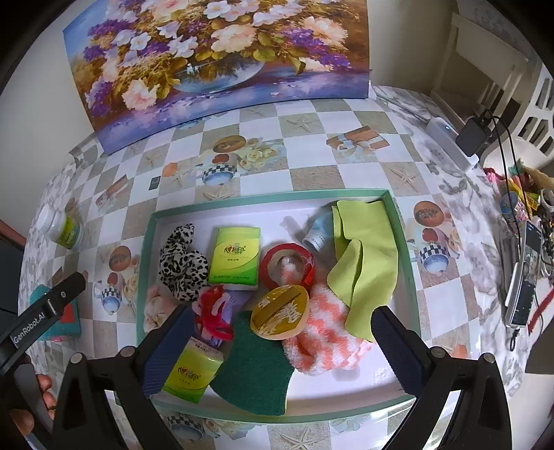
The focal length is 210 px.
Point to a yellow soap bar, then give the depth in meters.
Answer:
(279,317), 0.148 meters

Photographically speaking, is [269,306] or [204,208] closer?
[269,306]

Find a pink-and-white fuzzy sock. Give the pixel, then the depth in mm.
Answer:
(325, 343), 138 mm

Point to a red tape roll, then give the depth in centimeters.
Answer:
(287,267), 20.8 centimeters

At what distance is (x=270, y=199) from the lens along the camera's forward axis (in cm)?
22.9

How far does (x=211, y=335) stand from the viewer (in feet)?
0.58

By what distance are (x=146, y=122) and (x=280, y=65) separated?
279 millimetres

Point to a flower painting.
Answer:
[215, 62]

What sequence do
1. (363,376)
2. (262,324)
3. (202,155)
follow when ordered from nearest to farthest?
(262,324), (363,376), (202,155)

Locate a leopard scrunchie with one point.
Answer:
[182,263]

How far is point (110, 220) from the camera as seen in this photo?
27.4 cm

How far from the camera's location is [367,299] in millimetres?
152

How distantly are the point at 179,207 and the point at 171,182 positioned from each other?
8.8cm

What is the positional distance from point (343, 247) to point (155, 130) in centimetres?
41.6

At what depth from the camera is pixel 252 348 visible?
16.9 centimetres

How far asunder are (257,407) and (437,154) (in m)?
0.44

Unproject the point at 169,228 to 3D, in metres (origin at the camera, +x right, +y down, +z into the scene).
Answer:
(-0.144, -0.020, 0.249)

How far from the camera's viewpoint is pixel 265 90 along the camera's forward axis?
30.9cm

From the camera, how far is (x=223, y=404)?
17.3 centimetres

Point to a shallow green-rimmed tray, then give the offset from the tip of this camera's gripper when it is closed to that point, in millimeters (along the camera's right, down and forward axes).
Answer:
(277, 197), offset (-5, -87, 99)

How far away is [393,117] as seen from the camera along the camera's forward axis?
298 millimetres

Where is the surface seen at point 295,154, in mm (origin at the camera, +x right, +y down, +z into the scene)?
(20, -124, 278)

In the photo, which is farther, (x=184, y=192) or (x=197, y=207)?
(x=184, y=192)
